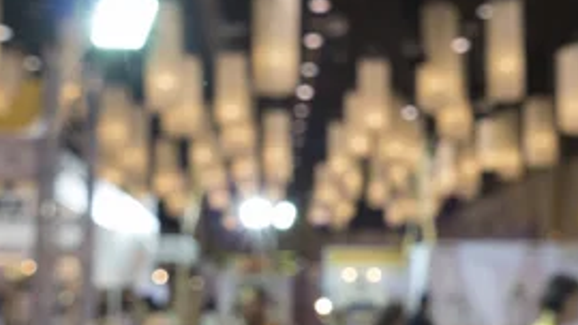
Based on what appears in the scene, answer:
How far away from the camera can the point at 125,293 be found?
11444 millimetres

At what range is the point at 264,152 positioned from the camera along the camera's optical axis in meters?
11.3

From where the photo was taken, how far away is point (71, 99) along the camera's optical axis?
5737mm

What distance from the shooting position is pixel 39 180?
5254 mm

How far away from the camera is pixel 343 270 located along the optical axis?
14024 millimetres

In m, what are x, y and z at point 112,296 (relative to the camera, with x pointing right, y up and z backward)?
(-1.70, -1.30, -9.06)

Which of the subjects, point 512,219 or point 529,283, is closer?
point 529,283

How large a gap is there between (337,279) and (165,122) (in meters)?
6.47

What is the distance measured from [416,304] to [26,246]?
364cm

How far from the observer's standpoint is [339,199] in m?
16.5

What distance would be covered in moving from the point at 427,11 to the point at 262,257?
36.7ft

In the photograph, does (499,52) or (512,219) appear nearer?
(499,52)

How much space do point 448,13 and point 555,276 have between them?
3.52 metres

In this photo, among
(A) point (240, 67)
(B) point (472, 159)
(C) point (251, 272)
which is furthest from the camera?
(C) point (251, 272)

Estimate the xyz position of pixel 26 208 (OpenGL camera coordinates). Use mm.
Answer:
(-2472, -450, -9051)

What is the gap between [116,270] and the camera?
816 cm

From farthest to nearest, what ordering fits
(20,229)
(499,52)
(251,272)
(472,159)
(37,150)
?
(251,272) → (472,159) → (20,229) → (499,52) → (37,150)

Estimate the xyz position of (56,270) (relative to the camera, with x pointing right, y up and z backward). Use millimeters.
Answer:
(-1297, -614, -5314)

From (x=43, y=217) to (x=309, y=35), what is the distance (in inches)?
241

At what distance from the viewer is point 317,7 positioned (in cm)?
996

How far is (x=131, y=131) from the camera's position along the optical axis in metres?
10.2

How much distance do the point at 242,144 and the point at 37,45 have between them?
351cm
